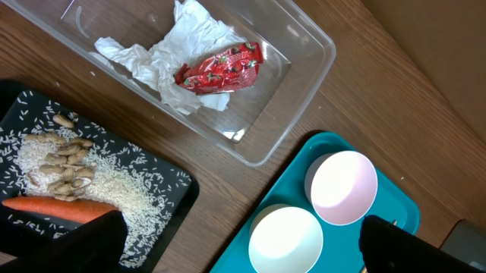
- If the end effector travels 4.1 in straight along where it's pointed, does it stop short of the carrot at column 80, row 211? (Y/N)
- Y
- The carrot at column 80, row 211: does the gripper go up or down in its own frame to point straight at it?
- down
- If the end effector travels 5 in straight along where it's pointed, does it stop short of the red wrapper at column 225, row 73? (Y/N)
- Y
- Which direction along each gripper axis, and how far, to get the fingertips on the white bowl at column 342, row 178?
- right: 16.6 cm, down: 17.5 cm and forward: 27.5 cm
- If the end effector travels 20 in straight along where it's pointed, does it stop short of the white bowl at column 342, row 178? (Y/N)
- N
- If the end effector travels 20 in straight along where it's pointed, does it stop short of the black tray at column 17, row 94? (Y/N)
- N
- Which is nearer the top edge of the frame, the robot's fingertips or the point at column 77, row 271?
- the robot's fingertips
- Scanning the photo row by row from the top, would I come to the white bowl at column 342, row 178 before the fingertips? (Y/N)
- Y
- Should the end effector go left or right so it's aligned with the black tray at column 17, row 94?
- left
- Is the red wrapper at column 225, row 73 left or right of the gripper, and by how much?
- left: 2.4 cm
